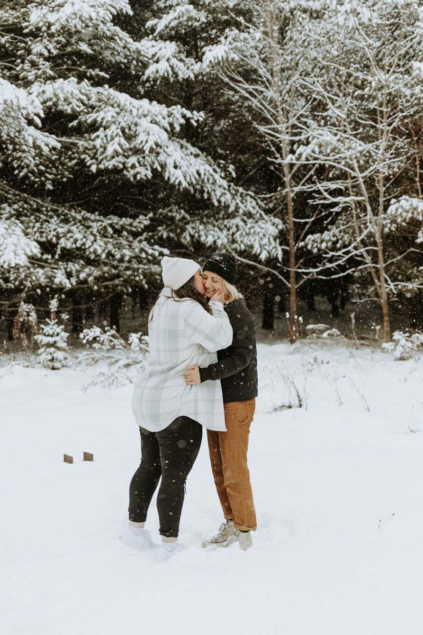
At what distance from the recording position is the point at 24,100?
24.9 ft

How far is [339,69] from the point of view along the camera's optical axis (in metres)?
10.8

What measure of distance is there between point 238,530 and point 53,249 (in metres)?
8.49

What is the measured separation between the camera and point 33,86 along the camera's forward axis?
8451 millimetres

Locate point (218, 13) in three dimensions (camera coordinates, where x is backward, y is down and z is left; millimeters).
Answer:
(-11034, -6679, -156)

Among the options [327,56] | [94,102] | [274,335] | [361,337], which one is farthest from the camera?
[274,335]

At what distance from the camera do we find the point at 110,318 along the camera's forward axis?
17.0 metres

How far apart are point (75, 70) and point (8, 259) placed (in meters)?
4.54

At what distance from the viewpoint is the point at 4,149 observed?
9.82 metres

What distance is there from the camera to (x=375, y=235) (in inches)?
413

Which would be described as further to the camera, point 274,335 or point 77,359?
point 274,335

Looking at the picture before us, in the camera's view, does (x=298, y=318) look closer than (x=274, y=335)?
Yes

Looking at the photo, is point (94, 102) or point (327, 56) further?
point (327, 56)

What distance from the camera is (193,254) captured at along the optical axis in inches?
459

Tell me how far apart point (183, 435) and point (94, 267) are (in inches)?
305

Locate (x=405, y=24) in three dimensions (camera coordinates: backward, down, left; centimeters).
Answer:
(-1043, -610, -405)

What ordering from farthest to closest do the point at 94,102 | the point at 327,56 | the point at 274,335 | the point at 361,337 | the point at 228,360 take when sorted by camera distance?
1. the point at 274,335
2. the point at 361,337
3. the point at 327,56
4. the point at 94,102
5. the point at 228,360

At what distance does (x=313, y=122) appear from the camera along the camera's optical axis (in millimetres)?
10909

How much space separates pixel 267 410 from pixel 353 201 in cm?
572

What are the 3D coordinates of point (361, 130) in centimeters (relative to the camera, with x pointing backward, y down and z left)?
(-1019, -380, -304)

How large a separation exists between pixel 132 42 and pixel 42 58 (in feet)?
6.04

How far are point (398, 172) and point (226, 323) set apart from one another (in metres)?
8.30

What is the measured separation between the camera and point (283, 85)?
36.6 ft
